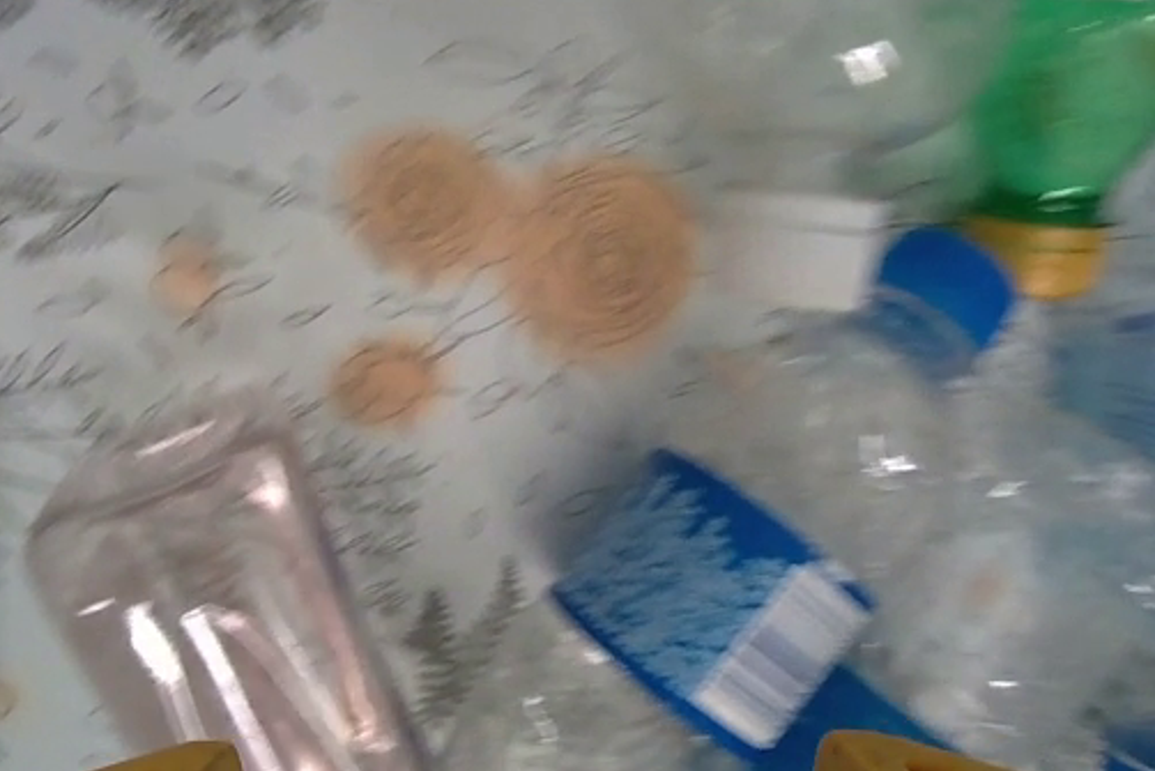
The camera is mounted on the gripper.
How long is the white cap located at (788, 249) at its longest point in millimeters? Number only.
31

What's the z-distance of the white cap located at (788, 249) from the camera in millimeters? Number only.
169

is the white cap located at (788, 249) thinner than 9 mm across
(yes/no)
no

